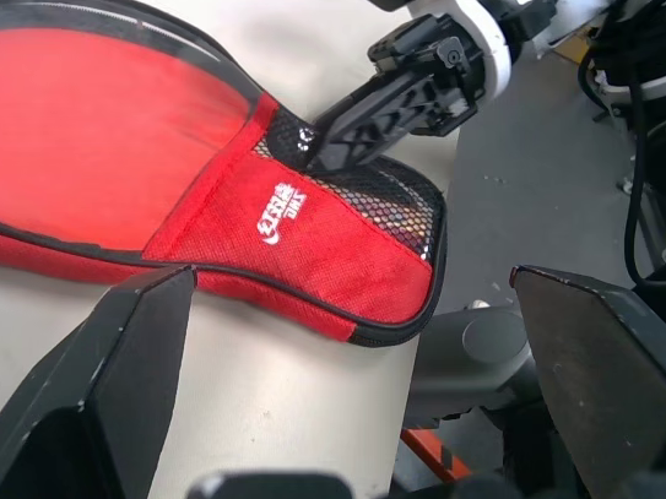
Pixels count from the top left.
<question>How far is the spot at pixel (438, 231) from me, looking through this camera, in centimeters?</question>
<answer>25.6 cm.</answer>
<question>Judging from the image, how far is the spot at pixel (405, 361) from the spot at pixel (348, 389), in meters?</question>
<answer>0.036 m.</answer>
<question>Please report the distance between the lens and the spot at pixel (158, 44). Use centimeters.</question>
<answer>27.7 cm.</answer>
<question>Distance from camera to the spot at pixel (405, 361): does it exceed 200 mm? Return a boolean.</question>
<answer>True</answer>
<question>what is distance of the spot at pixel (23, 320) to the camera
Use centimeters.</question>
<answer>18.2 cm.</answer>
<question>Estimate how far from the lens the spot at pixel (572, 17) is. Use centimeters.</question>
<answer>27.0 cm.</answer>
